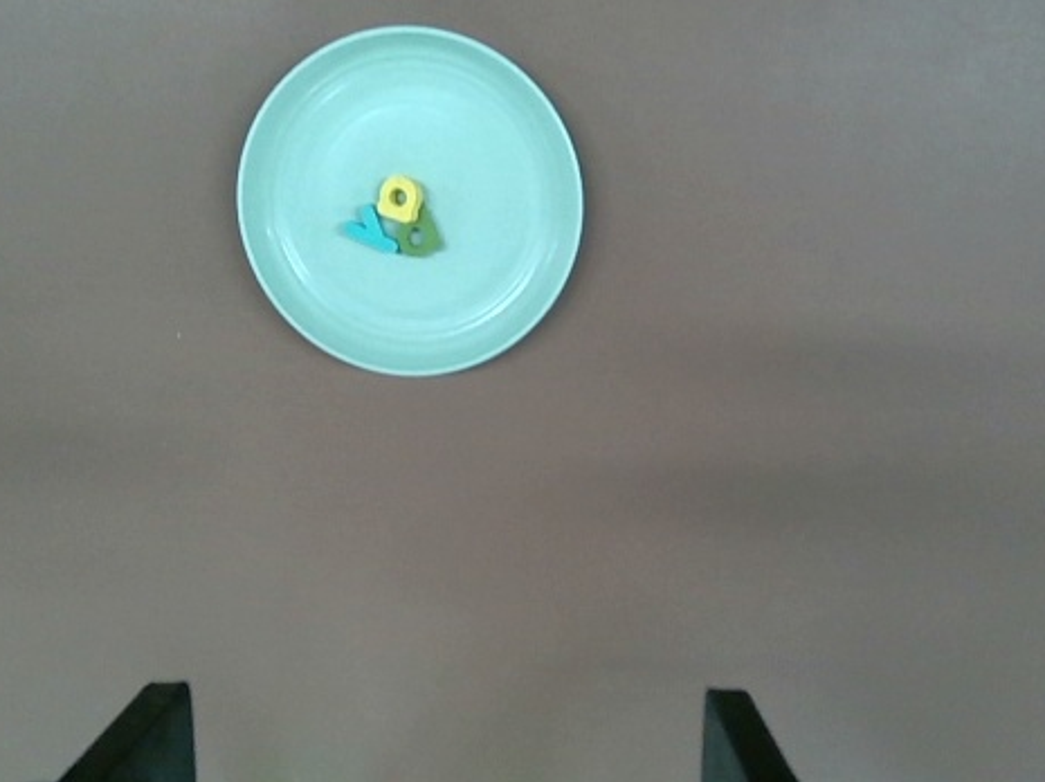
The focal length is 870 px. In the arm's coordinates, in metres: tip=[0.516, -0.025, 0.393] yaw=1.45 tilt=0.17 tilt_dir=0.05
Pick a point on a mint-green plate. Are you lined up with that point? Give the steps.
Mint-green plate: at (414, 102)
Spot straight below the gripper: (470, 314)
Error right in the picture ≈ -0.029 m
Error up in the picture ≈ 0.125 m
Picture right, in the arm's axes = (cos(yaw), sin(yaw)) = (cos(1.45), sin(1.45)) = (0.121, 0.993)
Picture up, in the arm's axes = (-sin(yaw), cos(yaw)) = (-0.993, 0.121)
Move = error right × picture right + error up × picture up = -0.029 × (0.121, 0.993) + 0.125 × (-0.993, 0.121) = (-0.128, -0.014) m
New position = tip + move = (0.516, -0.025) + (-0.128, -0.014) = (0.388, -0.039) m
Distance to move = √((-0.128)² + (-0.014)²) = 0.129 m
Lined up (within 0.02 m)? 0.129 ≥ 0.02, so no
